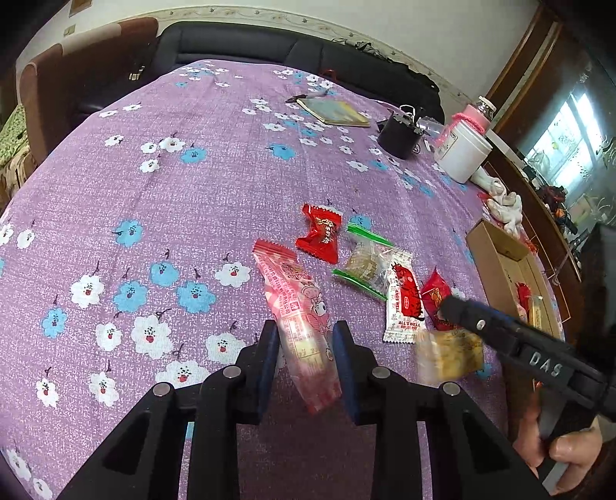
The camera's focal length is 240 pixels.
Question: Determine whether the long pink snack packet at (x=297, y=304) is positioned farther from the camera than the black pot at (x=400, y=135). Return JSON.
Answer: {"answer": false}

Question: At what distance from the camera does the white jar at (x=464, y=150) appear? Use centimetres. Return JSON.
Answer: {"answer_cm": 31.6}

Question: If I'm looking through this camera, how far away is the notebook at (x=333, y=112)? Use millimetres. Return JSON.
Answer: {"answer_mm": 325}

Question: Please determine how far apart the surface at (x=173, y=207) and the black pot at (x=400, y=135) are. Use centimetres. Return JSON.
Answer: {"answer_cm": 31.2}

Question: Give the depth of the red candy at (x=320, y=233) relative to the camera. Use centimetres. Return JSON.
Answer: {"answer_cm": 16.3}

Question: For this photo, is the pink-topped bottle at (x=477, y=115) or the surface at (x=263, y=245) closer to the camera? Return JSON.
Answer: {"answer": "surface at (x=263, y=245)"}

